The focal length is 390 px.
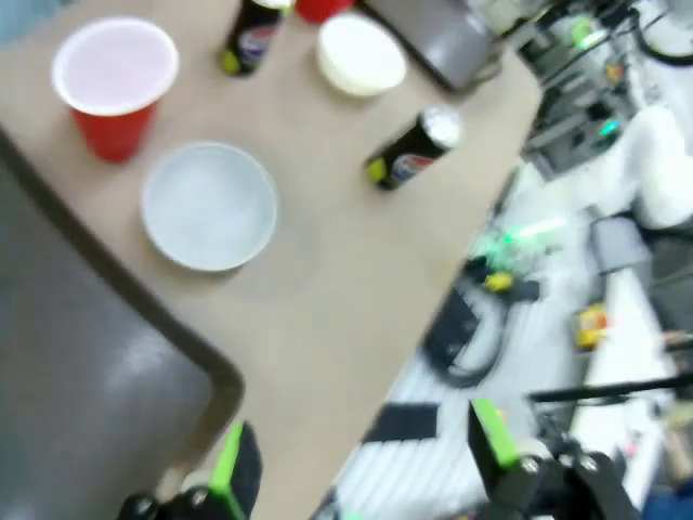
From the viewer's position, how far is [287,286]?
34.3 centimetres

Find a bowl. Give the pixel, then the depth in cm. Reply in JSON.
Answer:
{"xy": [208, 207], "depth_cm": 31.0}

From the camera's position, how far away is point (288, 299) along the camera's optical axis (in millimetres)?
341

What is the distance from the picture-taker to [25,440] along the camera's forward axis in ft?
0.713

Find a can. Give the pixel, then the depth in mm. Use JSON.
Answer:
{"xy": [414, 161], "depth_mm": 322}

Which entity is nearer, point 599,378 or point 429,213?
point 429,213

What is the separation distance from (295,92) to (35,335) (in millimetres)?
333

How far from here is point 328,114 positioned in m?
0.393

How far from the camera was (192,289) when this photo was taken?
304 mm

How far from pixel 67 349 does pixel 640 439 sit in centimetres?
123.0

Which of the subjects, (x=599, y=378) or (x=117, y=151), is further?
(x=599, y=378)

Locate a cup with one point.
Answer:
(114, 81)

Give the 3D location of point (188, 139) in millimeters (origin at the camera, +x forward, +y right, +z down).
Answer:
(322, -133, -116)

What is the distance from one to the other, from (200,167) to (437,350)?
0.421 metres

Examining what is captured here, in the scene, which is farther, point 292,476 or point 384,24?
point 384,24

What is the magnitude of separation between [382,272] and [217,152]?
195mm

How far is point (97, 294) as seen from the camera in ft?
0.882

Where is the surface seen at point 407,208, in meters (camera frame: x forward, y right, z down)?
(0.417, 0.075, -0.065)

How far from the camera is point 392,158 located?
13.43 inches

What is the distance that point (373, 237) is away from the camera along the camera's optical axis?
0.391 meters
